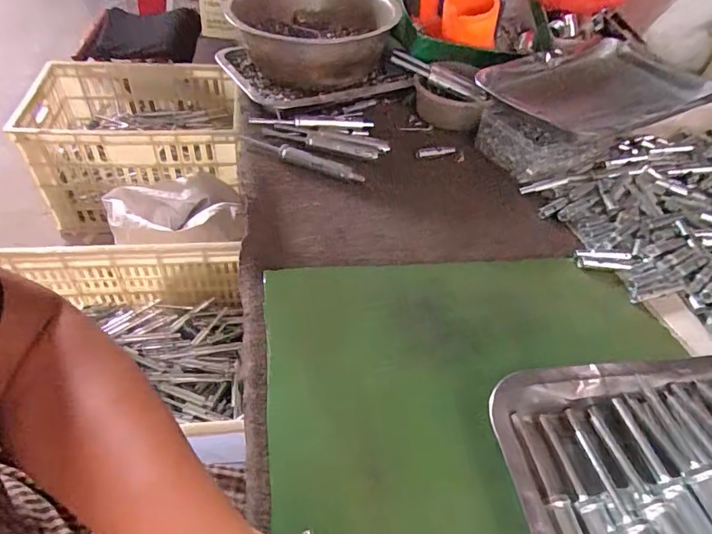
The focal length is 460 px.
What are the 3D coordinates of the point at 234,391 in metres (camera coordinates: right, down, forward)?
(-0.215, 0.220, 0.809)

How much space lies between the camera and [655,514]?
276 millimetres

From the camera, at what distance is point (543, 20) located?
0.69 m

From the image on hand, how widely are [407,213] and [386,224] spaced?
0.111 ft

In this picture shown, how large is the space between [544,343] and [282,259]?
24.3 cm

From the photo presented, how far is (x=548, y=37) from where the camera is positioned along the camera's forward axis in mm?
704

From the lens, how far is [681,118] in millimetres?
662

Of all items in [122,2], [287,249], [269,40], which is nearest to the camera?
[287,249]

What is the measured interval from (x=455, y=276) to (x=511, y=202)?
5.96 inches

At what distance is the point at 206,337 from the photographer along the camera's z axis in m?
0.87

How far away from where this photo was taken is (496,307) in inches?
16.67

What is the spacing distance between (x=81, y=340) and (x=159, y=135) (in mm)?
826

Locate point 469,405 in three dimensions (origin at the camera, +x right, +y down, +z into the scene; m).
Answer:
(0.086, 0.105, 0.353)

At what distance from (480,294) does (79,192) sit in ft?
3.45

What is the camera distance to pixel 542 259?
18.63 inches

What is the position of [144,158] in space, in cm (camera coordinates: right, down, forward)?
(-53.7, -27.4, 116.4)

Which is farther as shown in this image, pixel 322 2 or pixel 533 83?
pixel 322 2

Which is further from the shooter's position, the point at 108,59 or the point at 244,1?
the point at 108,59

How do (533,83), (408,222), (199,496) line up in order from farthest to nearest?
(533,83), (408,222), (199,496)

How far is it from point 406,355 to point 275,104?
365mm

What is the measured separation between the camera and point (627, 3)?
74.6cm

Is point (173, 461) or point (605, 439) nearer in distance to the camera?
point (173, 461)

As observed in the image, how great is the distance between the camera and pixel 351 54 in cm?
56.6
